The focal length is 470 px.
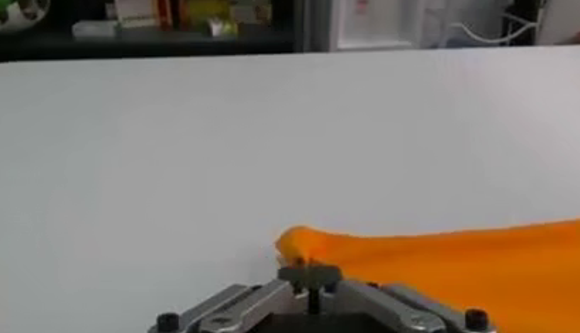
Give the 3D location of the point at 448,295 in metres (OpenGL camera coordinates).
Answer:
(0.085, -0.069, -0.252)

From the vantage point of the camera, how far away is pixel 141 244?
0.250m

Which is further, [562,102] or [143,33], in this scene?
[143,33]

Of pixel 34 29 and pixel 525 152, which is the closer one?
pixel 525 152

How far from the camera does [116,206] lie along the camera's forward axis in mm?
275

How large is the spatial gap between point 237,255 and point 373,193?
96mm

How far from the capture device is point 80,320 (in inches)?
8.25

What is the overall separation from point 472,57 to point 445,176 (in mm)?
219

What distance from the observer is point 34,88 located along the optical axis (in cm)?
40.2

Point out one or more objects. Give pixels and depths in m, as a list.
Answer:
- T-shirt (565,292): 0.229 m

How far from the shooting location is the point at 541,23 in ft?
4.990

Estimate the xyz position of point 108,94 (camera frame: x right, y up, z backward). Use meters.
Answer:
(-0.155, 0.061, -0.394)

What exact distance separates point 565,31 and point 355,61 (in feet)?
6.024

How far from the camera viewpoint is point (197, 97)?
39.1cm

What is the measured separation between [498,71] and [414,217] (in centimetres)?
24.4

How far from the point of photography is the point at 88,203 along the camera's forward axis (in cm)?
27.6

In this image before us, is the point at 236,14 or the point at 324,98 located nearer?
the point at 324,98

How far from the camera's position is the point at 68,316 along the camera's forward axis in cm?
21.1
